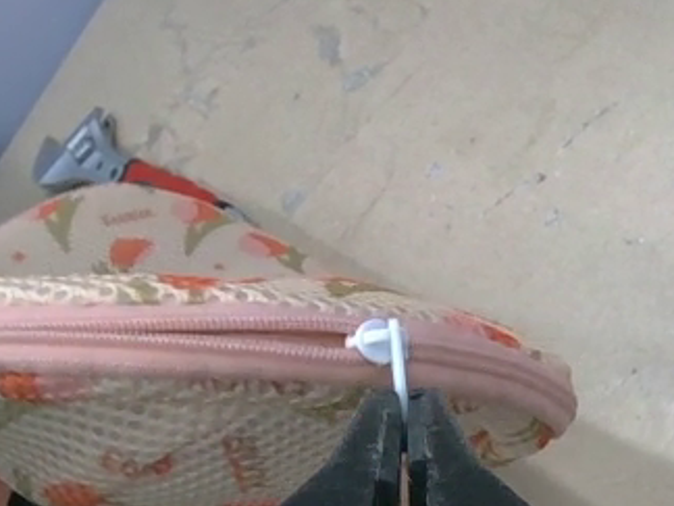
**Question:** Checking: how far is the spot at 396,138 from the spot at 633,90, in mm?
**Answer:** 116 mm

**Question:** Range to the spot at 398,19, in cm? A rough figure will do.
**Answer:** 45 cm

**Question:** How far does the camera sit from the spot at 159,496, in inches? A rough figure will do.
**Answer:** 7 in

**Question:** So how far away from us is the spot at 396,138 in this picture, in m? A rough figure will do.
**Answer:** 0.42 m

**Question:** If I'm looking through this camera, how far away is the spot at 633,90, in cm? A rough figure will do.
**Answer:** 34 cm

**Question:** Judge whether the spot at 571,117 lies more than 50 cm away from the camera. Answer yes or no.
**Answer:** no

